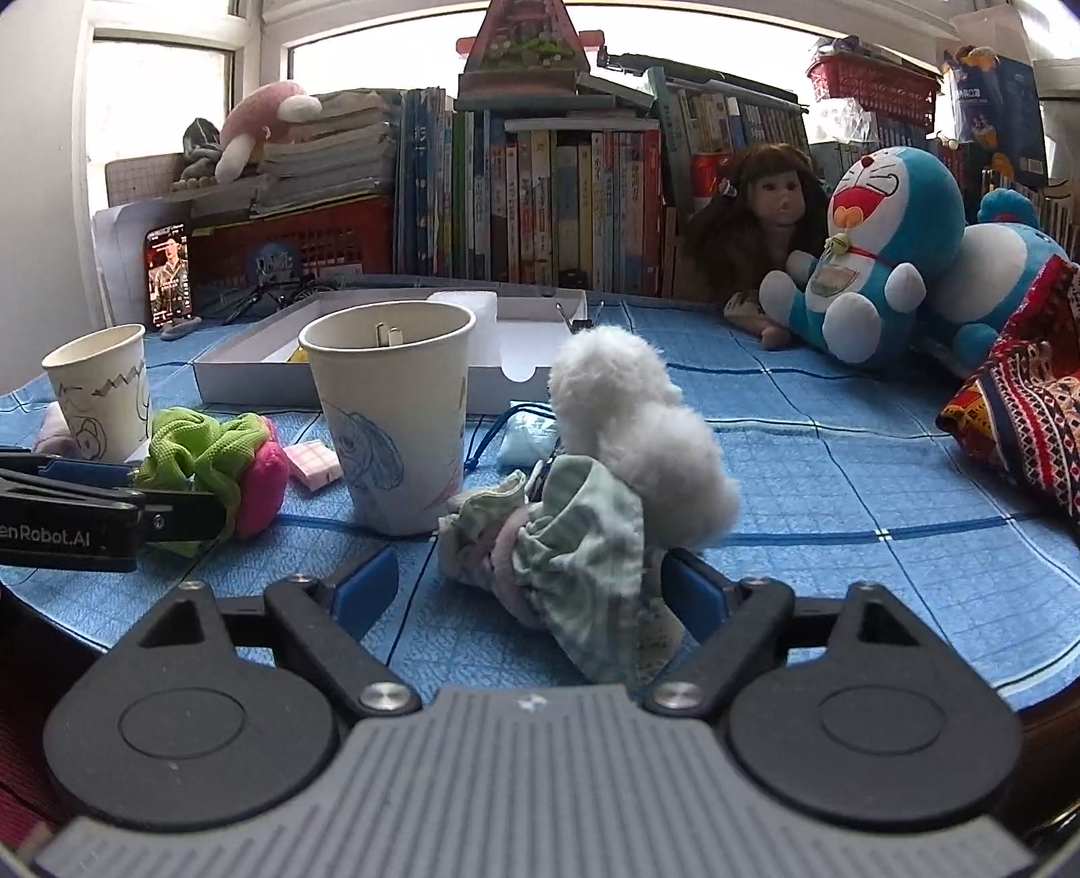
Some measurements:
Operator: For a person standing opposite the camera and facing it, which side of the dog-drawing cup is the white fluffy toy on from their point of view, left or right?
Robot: left
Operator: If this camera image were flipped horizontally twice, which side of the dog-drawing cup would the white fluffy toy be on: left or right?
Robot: right
